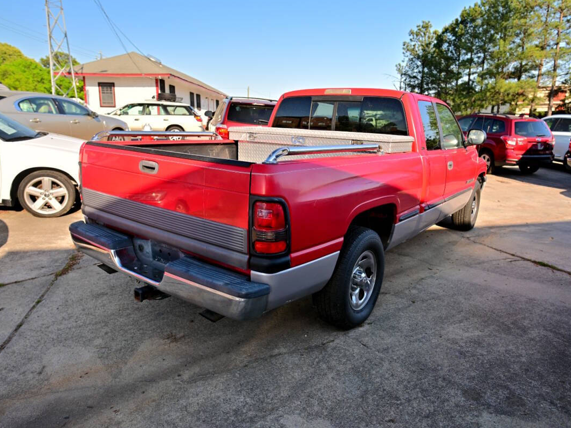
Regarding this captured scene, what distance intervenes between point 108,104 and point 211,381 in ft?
94.5

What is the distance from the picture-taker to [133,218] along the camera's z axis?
3041 mm

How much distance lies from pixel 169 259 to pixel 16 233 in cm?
368

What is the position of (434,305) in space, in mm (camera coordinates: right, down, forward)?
(1384, 845, 3715)

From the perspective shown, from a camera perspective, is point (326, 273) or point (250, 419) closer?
point (250, 419)

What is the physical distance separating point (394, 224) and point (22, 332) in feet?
10.1

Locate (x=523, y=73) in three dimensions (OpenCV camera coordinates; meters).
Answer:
(16.79, -9.89, 28.03)

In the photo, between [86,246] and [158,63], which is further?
[158,63]

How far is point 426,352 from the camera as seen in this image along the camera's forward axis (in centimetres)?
296

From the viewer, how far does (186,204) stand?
263 cm

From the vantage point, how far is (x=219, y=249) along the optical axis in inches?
98.6

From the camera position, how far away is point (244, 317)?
2.33 m

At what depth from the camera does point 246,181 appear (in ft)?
7.60

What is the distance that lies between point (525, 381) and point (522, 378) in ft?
0.09

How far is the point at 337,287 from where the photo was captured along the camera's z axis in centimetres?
294

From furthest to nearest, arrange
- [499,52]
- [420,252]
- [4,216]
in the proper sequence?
[499,52], [4,216], [420,252]

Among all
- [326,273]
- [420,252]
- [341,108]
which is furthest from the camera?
[420,252]

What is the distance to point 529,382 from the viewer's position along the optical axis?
2633mm

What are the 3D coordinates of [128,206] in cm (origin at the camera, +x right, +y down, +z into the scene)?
(-116, -5, 306)

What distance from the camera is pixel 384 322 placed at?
3.39 meters

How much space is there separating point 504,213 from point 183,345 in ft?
22.4

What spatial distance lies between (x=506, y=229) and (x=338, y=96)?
398 centimetres

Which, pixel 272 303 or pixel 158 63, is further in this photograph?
pixel 158 63
